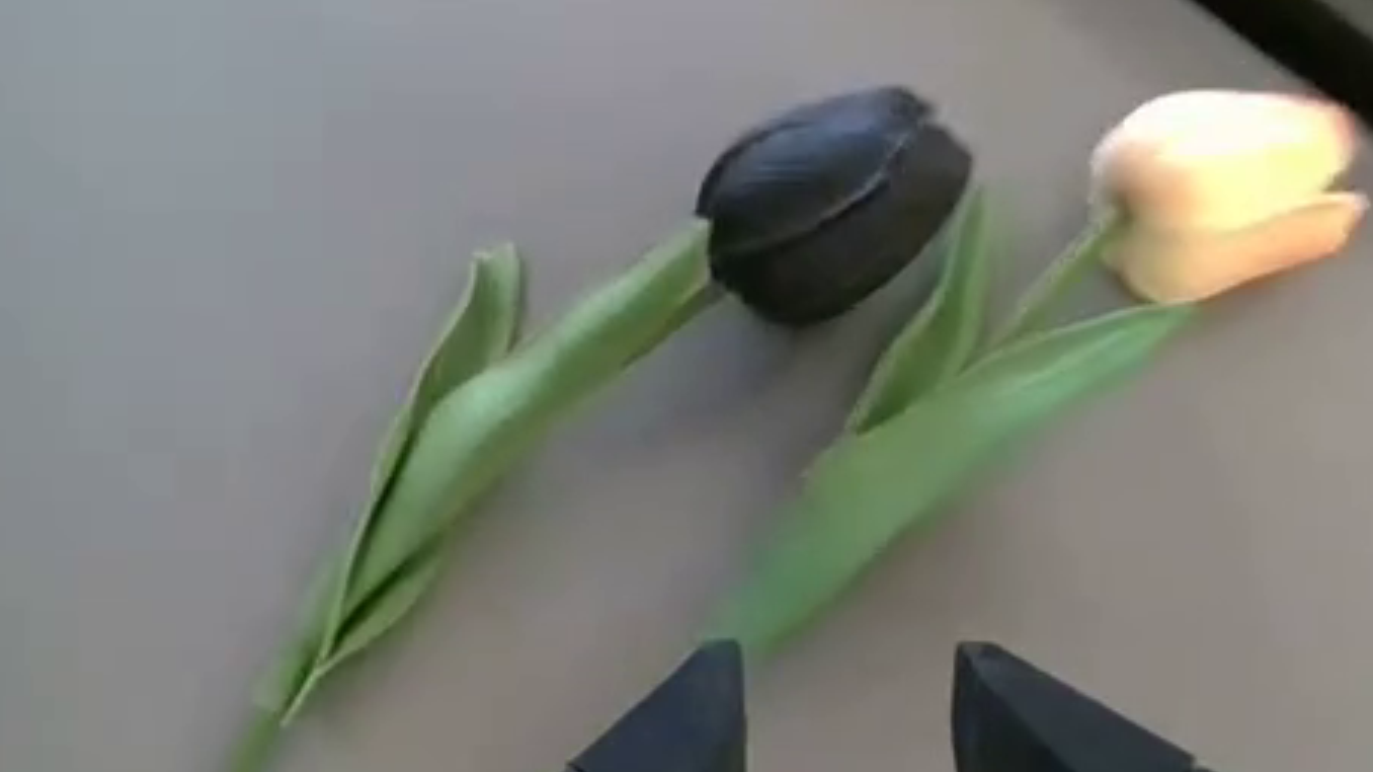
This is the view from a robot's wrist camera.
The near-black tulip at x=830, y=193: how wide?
approx. 1.7 inches

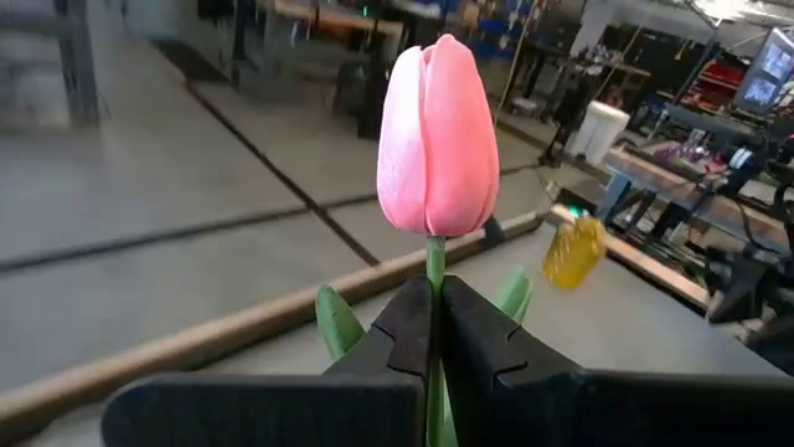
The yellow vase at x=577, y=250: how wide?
approx. 2.6 inches

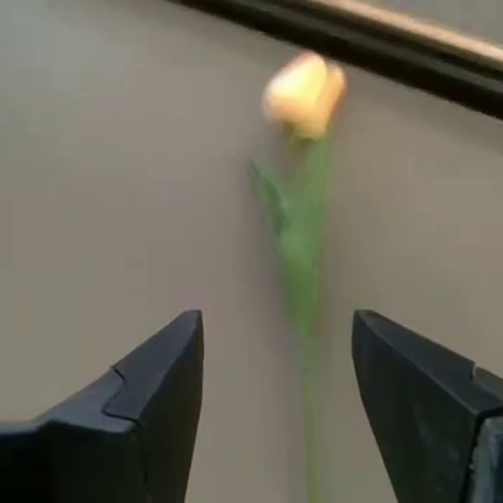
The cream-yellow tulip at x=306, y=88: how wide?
approx. 1.4 inches

